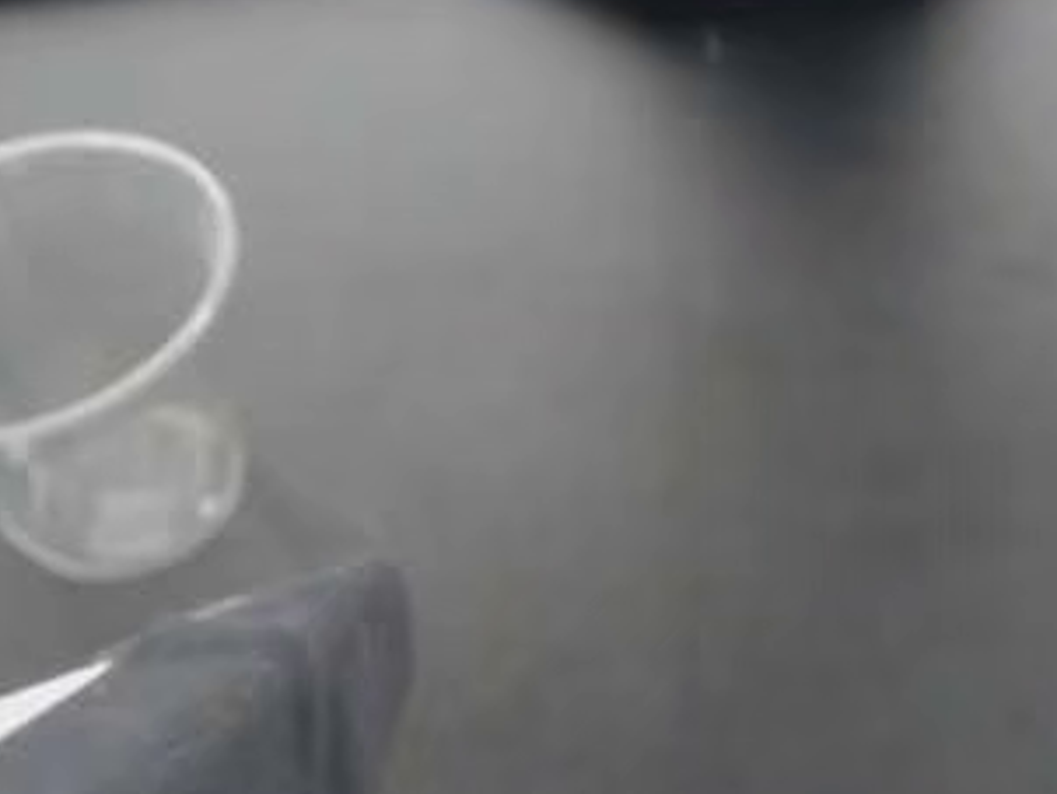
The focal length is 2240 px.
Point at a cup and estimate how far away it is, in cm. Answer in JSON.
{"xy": [36, 358], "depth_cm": 53.8}
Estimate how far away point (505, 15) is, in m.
0.619
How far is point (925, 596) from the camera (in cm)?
47.7
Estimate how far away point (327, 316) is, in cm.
55.4
